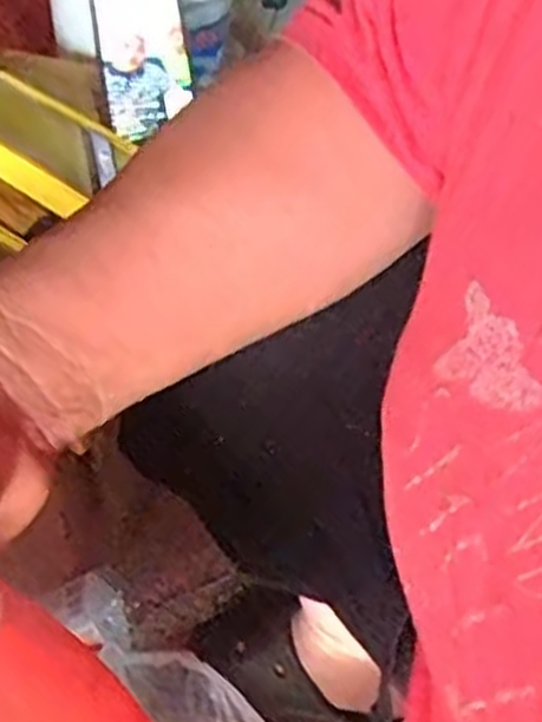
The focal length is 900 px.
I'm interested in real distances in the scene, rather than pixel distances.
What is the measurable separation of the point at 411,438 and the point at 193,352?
0.326ft

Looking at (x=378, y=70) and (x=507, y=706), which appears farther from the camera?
(x=378, y=70)

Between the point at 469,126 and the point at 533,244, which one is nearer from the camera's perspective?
the point at 533,244

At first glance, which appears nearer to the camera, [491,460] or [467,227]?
[491,460]

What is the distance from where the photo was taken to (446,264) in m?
0.27

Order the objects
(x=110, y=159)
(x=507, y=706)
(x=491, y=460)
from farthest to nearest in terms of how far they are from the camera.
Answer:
(x=110, y=159), (x=491, y=460), (x=507, y=706)

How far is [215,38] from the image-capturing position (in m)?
0.93

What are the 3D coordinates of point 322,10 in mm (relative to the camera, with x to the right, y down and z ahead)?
(19, -129, 346)

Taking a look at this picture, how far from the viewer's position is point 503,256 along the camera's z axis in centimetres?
24.2

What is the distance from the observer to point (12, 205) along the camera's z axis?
2.115 feet

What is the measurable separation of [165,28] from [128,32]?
32 millimetres

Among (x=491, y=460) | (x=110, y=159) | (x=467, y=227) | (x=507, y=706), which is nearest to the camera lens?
(x=507, y=706)

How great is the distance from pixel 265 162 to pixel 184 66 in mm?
496

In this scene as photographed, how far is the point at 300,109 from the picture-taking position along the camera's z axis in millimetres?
336

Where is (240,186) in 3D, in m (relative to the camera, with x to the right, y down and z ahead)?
(-0.011, -0.061, 0.326)

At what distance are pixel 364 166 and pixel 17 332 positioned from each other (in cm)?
14.2

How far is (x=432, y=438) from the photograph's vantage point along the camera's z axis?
250 millimetres

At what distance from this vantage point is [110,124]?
0.75m

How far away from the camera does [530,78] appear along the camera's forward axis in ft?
0.80

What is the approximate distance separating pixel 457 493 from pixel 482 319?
0.05 metres

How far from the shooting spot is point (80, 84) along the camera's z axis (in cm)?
84.5

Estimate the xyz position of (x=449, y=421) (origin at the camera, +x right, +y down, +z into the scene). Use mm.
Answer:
(48, 17, 244)

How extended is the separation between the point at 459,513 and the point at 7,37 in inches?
42.34
